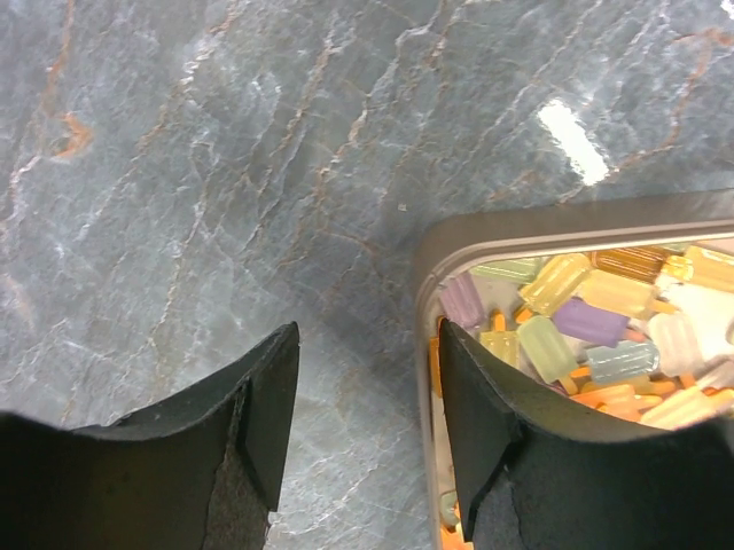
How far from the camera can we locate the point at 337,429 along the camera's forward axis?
202mm

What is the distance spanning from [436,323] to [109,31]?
0.532 feet

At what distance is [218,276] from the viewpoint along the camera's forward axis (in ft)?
0.609

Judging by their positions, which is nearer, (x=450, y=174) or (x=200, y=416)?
(x=200, y=416)

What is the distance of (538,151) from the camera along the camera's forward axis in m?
0.166

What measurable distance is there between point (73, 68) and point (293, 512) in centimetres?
21.2

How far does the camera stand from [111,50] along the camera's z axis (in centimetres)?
16.4

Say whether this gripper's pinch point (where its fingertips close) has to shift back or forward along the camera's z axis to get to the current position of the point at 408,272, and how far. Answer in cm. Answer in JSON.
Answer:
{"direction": "forward", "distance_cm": 3.2}

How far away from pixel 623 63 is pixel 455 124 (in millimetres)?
61

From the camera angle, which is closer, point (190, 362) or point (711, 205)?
point (711, 205)

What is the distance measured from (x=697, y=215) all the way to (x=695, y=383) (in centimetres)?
7.0

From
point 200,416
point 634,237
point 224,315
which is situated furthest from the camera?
point 224,315

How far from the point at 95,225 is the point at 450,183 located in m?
0.144

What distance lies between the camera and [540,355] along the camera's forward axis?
0.592 ft

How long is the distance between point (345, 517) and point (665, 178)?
0.663 ft

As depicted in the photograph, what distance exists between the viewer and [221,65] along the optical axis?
163 mm

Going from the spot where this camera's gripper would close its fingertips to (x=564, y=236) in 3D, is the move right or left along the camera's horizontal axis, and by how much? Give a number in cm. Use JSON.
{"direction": "right", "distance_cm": 7.0}

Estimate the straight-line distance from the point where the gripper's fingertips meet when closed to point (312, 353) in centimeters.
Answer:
5.2

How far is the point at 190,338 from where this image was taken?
19.4 centimetres

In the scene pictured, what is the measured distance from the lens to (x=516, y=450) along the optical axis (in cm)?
6.9

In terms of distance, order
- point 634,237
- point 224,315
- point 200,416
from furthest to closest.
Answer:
point 224,315 > point 634,237 > point 200,416

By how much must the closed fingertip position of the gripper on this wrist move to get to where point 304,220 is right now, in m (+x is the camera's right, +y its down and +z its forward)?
(-0.026, -0.041, 0.028)

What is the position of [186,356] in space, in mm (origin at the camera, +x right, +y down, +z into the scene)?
(-82, 35, 196)

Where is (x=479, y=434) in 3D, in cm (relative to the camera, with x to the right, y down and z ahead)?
(2.1, 3.1, 8.9)

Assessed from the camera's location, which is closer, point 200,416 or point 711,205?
point 200,416

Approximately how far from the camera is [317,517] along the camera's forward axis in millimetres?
217

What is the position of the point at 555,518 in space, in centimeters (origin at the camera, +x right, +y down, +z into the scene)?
(2.4, 3.2, 5.9)
